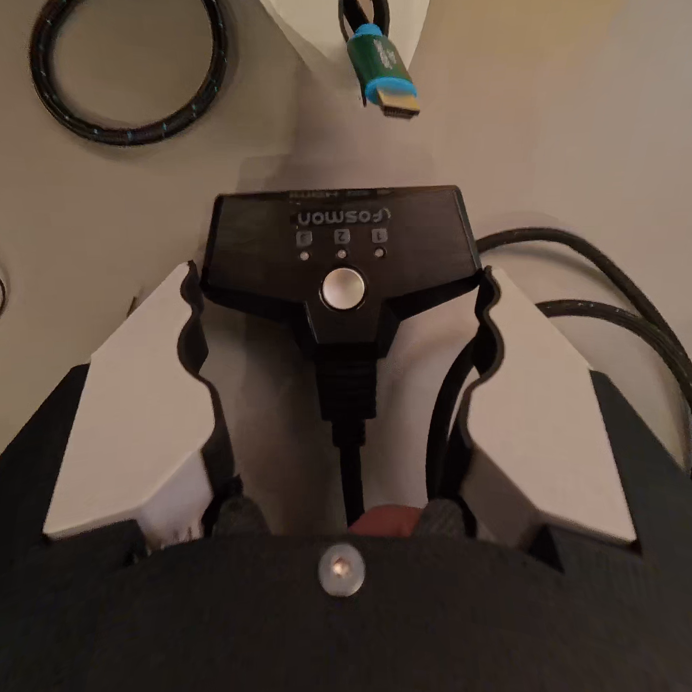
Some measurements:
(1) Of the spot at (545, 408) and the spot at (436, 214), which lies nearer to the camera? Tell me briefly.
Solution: It looks like the spot at (545, 408) is nearer.
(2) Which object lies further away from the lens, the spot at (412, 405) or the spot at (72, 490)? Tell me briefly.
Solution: The spot at (412, 405) is the farther one.
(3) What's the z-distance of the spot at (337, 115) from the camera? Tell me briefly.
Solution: About 0.183 metres.
